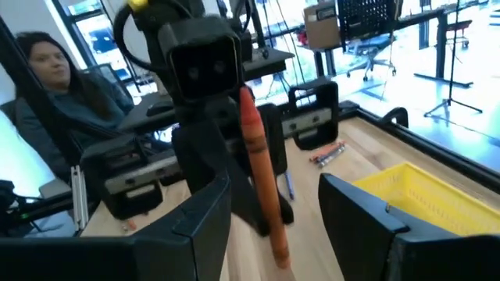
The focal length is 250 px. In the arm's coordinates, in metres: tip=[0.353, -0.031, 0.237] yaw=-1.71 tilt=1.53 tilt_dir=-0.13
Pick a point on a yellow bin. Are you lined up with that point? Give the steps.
Yellow bin: pixel (426, 195)
Spot straight below the gripper: below the image
Gap right in the image ≈ 0.190 m
Gap up in the image ≈ 0.211 m
Image right, in the arm's axes = (cos(yaw), sin(yaw)) = (cos(-1.71), sin(-1.71)) = (-0.139, -0.990)
Image up, in the arm's axes = (-sin(yaw), cos(yaw)) = (0.990, -0.139)
Move = gap right × image right + gap up × image up = 0.190 × (-0.139, -0.990) + 0.211 × (0.990, -0.139) = (0.182, -0.217) m
Target = tip + move = (0.353, -0.031) + (0.182, -0.217) = (0.535, -0.248) m
Length of the move = √(0.182² + (-0.217)²) = 0.283 m
Lined up (within 0.02 m)? 0.283 ≥ 0.02, so no
